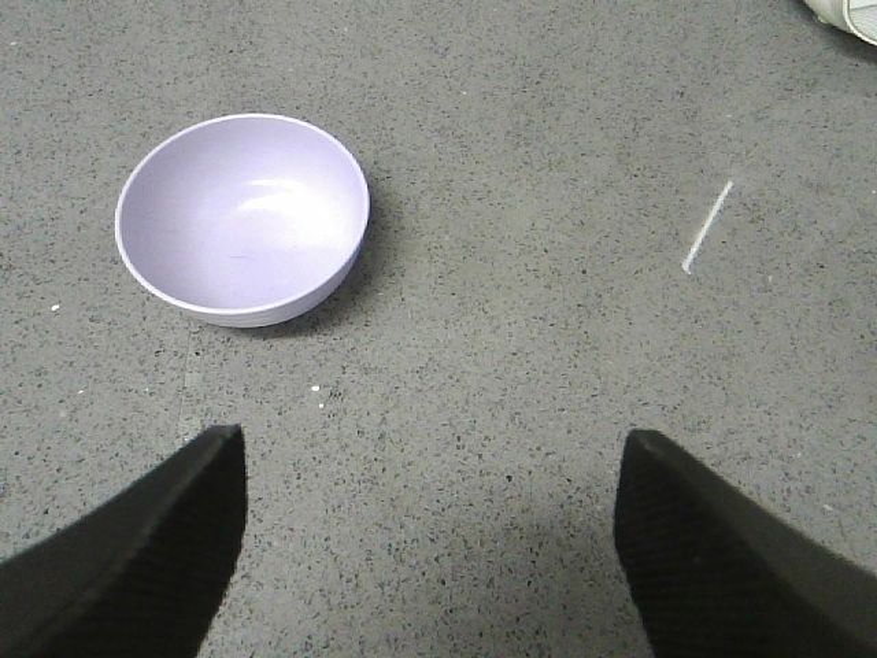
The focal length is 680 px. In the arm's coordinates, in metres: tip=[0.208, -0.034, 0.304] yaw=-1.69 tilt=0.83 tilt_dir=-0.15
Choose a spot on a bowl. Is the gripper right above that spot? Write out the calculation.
Bowl: pixel (244, 218)
Spot straight below the gripper: (406, 582)
Error right in the picture ≈ -0.105 m
Error up in the picture ≈ 0.206 m
Picture right, in the arm's axes = (cos(yaw), sin(yaw)) = (cos(-1.69), sin(-1.69)) = (-0.119, -0.993)
Picture up, in the arm's axes = (-sin(yaw), cos(yaw)) = (0.993, -0.119)
Move = error right × picture right + error up × picture up = -0.105 × (-0.119, -0.993) + 0.206 × (0.993, -0.119) = (0.217, 0.080) m
Target = tip + move = (0.208, -0.034) + (0.217, 0.080) = (0.425, 0.046) m
Length of the move = √(0.217² + 0.080²) = 0.231 m
Lined up (within 0.02 m)? 0.231 ≥ 0.02, so no
